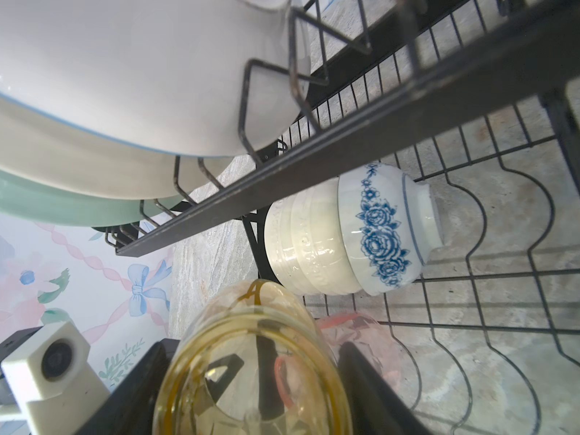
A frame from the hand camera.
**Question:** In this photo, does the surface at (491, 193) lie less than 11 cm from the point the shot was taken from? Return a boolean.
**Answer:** false

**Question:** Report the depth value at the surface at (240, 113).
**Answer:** I'd say 7.6 cm.

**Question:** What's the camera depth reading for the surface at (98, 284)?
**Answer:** Roughly 59.2 cm.

